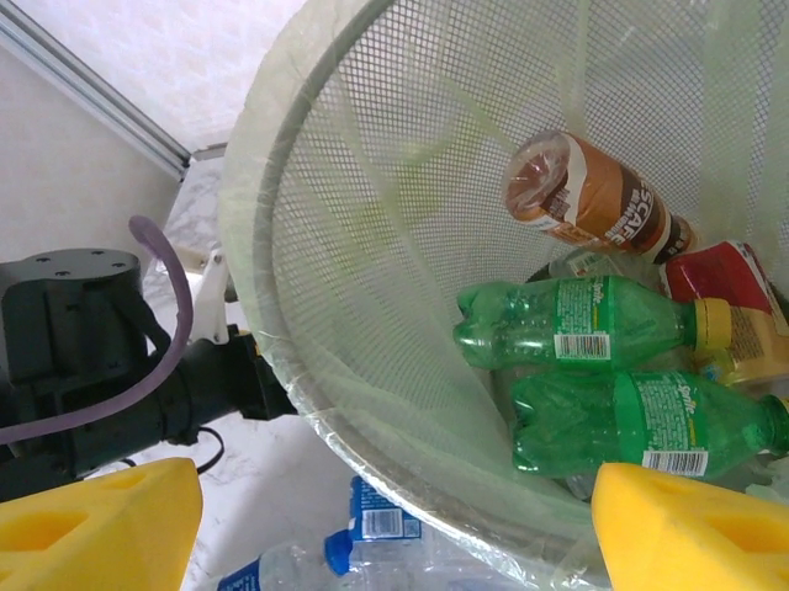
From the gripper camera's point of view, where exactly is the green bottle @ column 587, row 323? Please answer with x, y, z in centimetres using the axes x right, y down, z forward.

(11.1, 1.4, 27.7)

